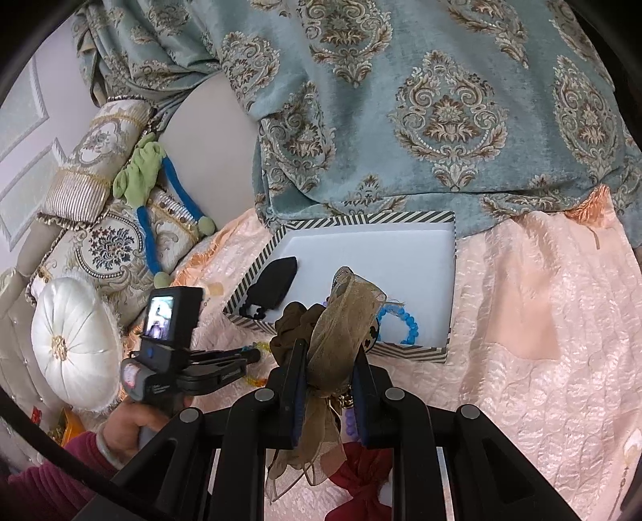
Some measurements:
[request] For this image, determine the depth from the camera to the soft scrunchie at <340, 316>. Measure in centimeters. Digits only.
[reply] 11.2
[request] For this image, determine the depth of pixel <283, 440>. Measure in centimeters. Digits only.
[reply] 6.5
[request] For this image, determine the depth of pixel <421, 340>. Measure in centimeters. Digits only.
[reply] 25.3
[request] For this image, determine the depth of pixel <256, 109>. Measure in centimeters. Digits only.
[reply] 41.8
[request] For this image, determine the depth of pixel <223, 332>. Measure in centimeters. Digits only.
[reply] 38.4
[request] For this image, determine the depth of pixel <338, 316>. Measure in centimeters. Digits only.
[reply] 11.2
